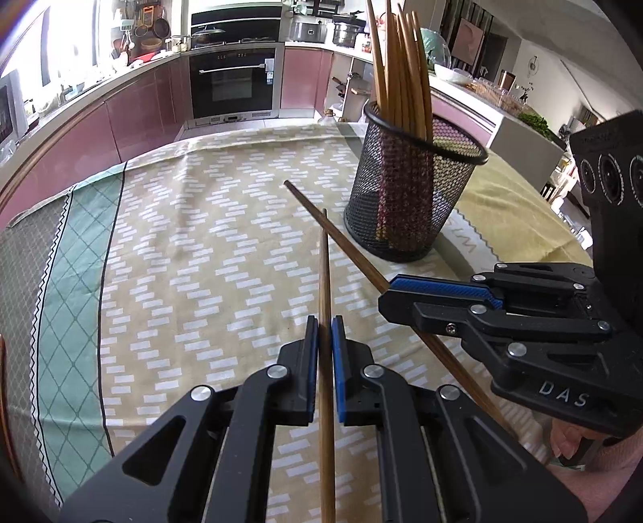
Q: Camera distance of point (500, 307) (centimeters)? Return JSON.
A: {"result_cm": 9}
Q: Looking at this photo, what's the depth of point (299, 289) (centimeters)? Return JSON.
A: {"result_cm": 16}
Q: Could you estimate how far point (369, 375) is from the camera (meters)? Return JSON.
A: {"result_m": 0.08}
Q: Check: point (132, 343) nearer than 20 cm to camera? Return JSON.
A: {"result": true}
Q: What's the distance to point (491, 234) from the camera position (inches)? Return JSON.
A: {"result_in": 9}
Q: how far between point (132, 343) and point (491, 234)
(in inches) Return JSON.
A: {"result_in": 13}
